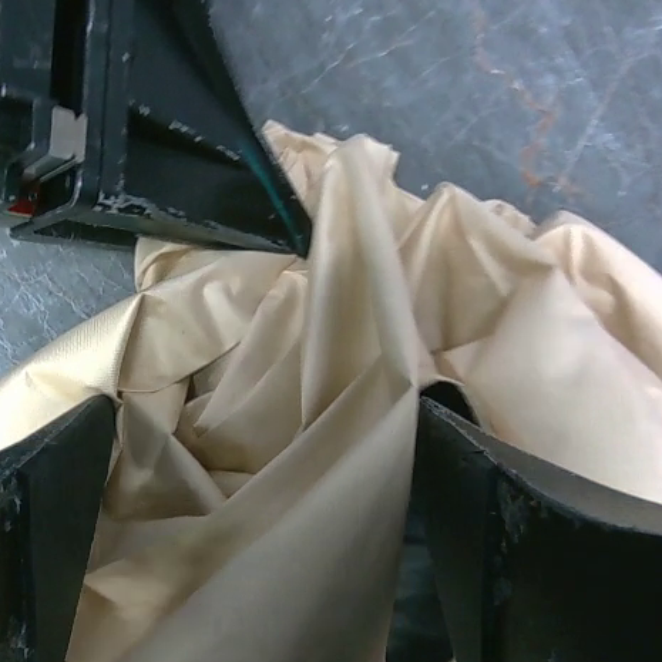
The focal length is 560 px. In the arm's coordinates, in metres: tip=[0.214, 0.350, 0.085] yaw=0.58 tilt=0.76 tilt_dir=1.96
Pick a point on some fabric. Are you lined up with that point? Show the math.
Fabric: at (265, 373)
Where the gripper would land if it went straight down: (245, 391)
Offset right in the picture ≈ 0.006 m
Offset up in the picture ≈ 0.006 m
Picture right, in the arm's axes = (cos(yaw), sin(yaw)) = (cos(0.58), sin(0.58)) = (0.836, 0.548)
Picture up, in the arm's axes = (-sin(yaw), cos(yaw)) = (-0.548, 0.836)
Move = offset right × picture right + offset up × picture up = 0.006 × (0.836, 0.548) + 0.006 × (-0.548, 0.836) = (0.002, 0.008) m
Goal = tip + move = (0.214, 0.350) + (0.002, 0.008) = (0.216, 0.358) m
Distance to move = √(0.002² + 0.008²) = 0.008 m
Lined up (within 0.02 m)? 0.008 < 0.02, so yes
